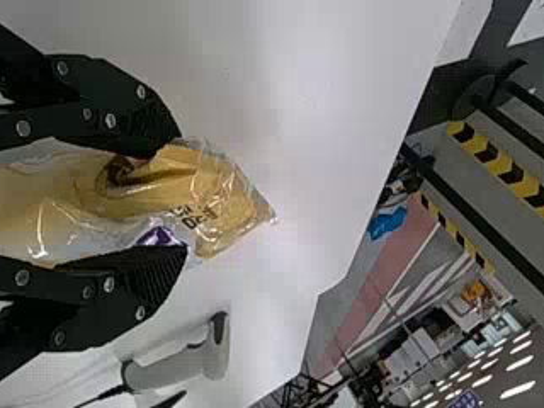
**Please compare point column 427, row 123 and point column 269, row 364 and say which is nearer to the camera.**
point column 269, row 364

**What's the length of the vector from the scanner at column 179, row 368 to point column 532, row 165? Measure in cm. No need to be exact.**
roughly 225cm

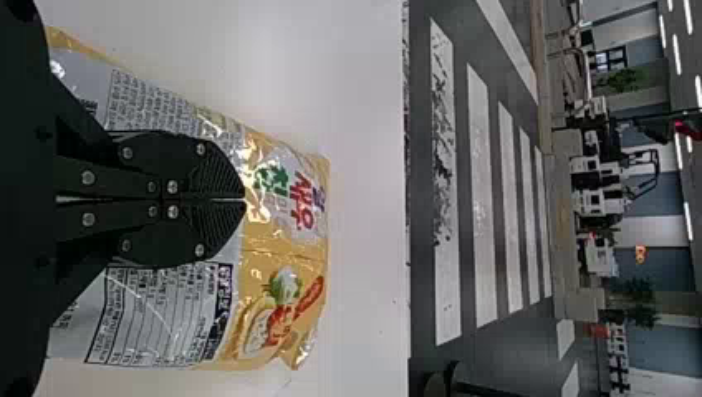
**Please compare point column 641, row 247 and the yellow bag at column 282, row 240 and say which is nearer to the camera.**
the yellow bag at column 282, row 240

**What's the length of the vector from point column 641, row 247 to point column 522, row 361? Measure in cm. No need to be exact.**
roughly 1033cm

